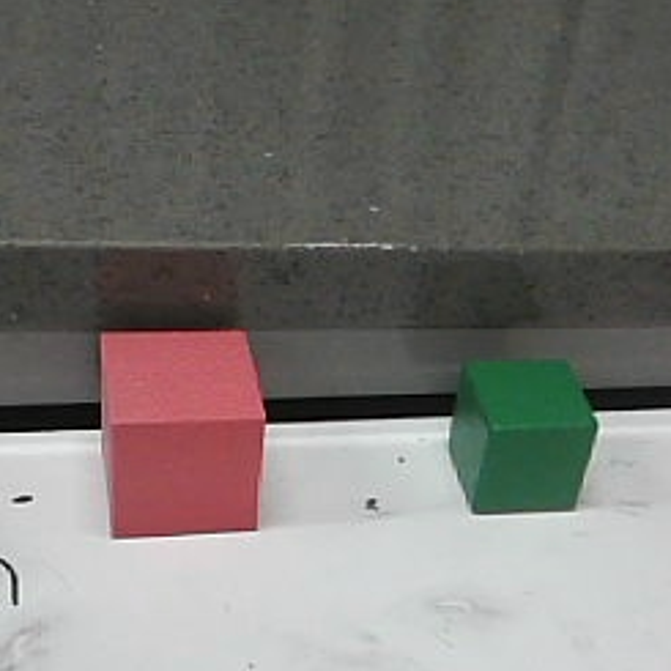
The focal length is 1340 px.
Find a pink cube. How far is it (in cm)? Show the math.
Pixel: (182, 398)
Opposite edges: (183, 332), (183, 532)
Apparent span = 532 - 332 = 200 px
True span ≈ 8.2 cm
Depth = focal length × true span / apparent span = 1340 × 8.2 / 200 = 54.9 cm
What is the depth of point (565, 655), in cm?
52.9
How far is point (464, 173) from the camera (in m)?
0.623
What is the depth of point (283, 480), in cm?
58.8
